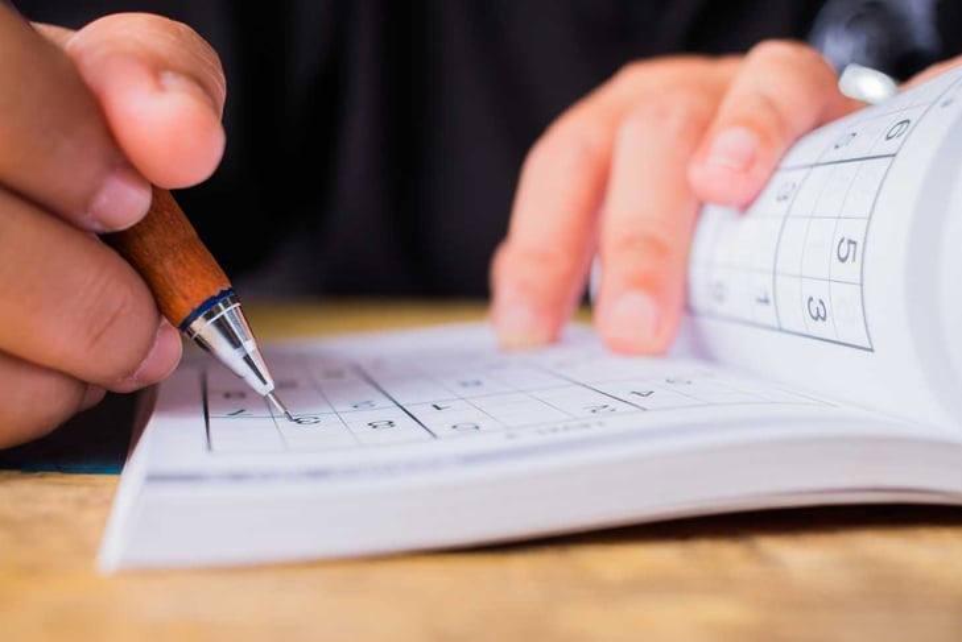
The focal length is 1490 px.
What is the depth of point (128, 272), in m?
0.240
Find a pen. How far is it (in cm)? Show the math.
Position in the image: (194, 291)
Opposite edges: (144, 218), (289, 418)
Apparent size = √((289 - 144)² + (418 - 218)²) = 247 px
True size ≈ 4.1 cm
Depth = focal length · true size / apparent size = 1490 · 4.1 / 247 = 24.7 cm
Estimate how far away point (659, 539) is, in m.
0.222
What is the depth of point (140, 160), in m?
0.231
